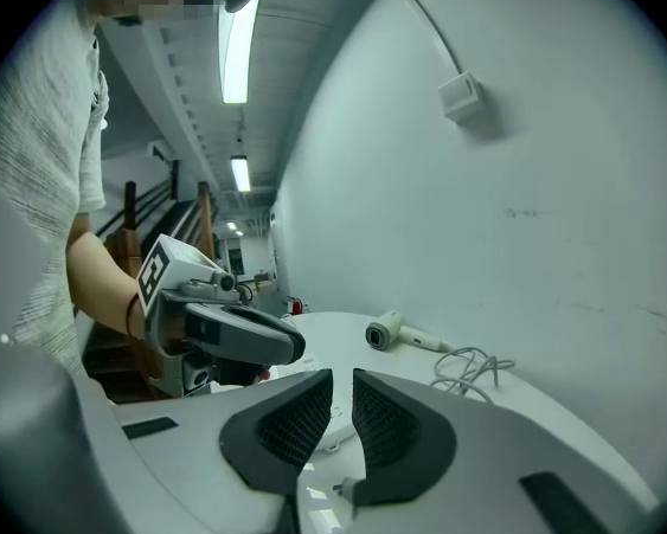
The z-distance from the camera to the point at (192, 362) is 12 centimeters.
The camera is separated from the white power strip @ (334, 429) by 20 centimeters.
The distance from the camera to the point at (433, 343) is 37 centimeters.
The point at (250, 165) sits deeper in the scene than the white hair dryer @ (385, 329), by 212 centimeters.
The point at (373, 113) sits 54 centimeters from the camera.
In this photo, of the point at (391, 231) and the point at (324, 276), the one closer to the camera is the point at (391, 231).
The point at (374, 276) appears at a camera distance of 68 centimeters.
